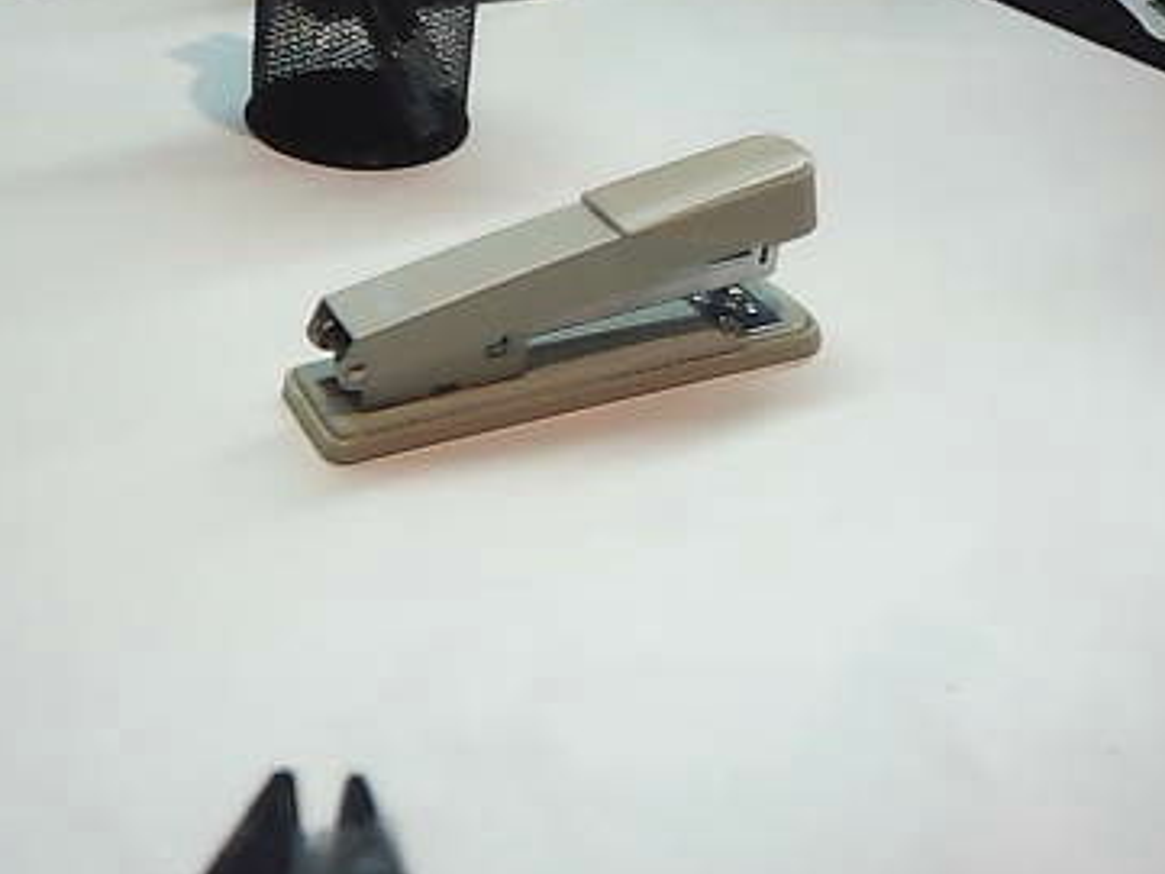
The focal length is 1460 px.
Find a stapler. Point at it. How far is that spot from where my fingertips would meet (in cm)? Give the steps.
Where the fingertips would meet: at (313, 829), depth: about 9.5 cm
Stapler: at (634, 288), depth: about 39.3 cm
Forward = object depth - fingertip depth = 39.3 - 9.5 = 29.8 cm
Right of the fingertips: about 5.7 cm
Down from the fingertips: about -2.5 cm
Straight-line distance = sqrt(forward^2 + right^2 + down^2) = sqrt(29.8^2 + 5.7^2 + (-2.5)^2) = 30.4 cm
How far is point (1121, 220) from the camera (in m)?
0.52
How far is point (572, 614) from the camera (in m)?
0.33
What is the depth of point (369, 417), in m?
0.37
